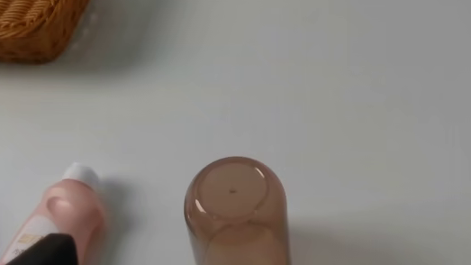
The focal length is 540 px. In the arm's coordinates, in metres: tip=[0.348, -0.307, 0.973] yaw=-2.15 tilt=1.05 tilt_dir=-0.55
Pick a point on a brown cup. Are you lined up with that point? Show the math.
Brown cup: pixel (238, 230)
Spot straight below the gripper: below the image
Error right in the image ≈ -0.032 m
Error up in the image ≈ 0.087 m
Image right, in the arm's axes = (cos(yaw), sin(yaw)) = (cos(-2.15), sin(-2.15)) = (-0.547, -0.837)
Image up, in the arm's axes = (-sin(yaw), cos(yaw)) = (0.837, -0.547)
Move = error right · image right + error up · image up = -0.032 · (-0.547, -0.837) + 0.087 · (0.837, -0.547) = (0.090, -0.021) m
New position = tip + move = (0.348, -0.307) + (0.090, -0.021) = (0.438, -0.328) m
Length of the move = √(0.090² + (-0.021)²) = 0.092 m
Lined up (within 0.02 m)? 0.092 ≥ 0.02, so no
